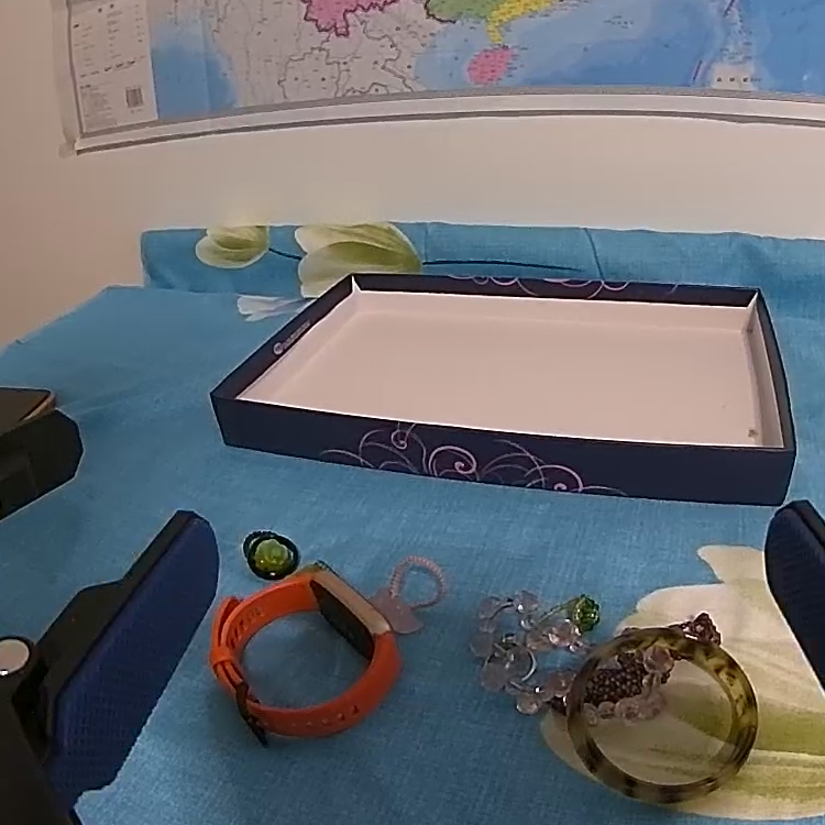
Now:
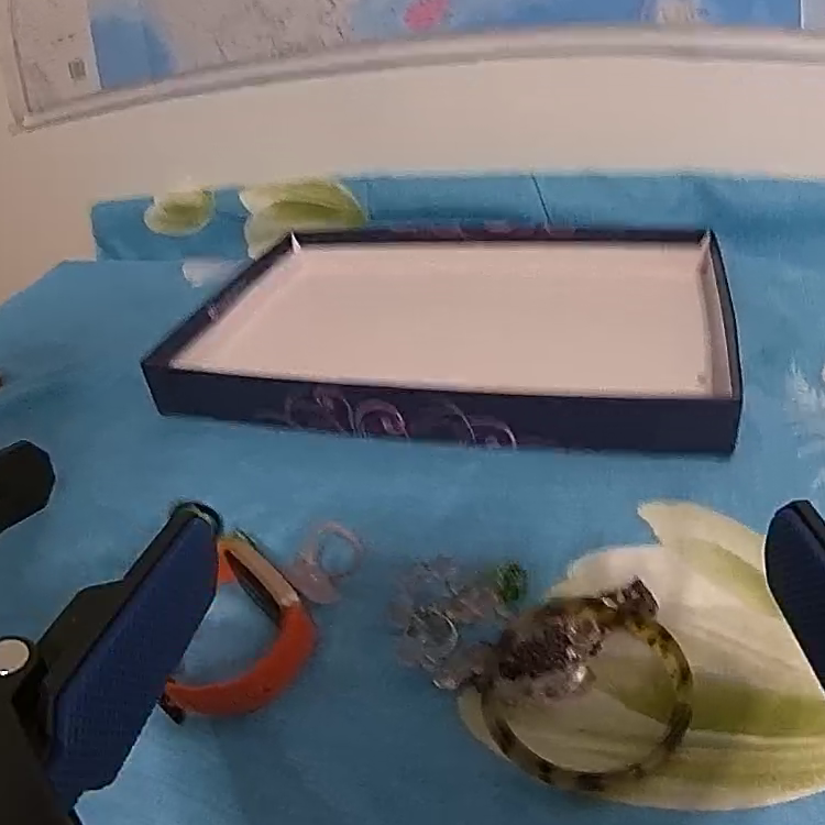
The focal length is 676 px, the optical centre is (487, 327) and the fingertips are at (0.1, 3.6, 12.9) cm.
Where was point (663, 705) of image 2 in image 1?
[729, 727]
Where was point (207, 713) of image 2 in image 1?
[294, 733]
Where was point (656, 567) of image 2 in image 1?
[718, 603]
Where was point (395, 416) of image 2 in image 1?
[467, 457]
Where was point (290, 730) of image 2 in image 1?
[376, 749]
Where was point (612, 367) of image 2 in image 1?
[668, 418]
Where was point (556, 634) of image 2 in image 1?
[631, 662]
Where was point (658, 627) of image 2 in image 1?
[726, 657]
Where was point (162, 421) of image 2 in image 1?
[228, 452]
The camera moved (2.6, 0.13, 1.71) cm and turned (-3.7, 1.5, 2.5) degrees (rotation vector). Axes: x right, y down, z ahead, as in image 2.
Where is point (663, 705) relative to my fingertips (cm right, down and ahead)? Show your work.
Same point in image 1: (729, 727)
Lens distortion: too large to triangulate
Depth: about 17.2 cm
Right of the camera: about 5.2 cm
Down from the camera: about 11.1 cm
From the fingertips = (right, down, depth) - fingertips = (5.2, 11.1, 17.2) - (0.1, 3.6, 12.9) = (5.1, 7.5, 4.3) cm
If I closed now, would that point be between the fingertips? no
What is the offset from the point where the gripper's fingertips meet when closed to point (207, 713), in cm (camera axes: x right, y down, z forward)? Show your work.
Same point in image 1: (294, 733)
Lens distortion: too large to triangulate
Depth: about 17.5 cm
Right of the camera: about -8.9 cm
Down from the camera: about 12.2 cm
From the fingertips = (right, down, depth) - fingertips = (-8.9, 12.2, 17.5) - (0.1, 3.6, 12.9) = (-9.0, 8.6, 4.6) cm
If I closed now, would that point be between the fingertips? no
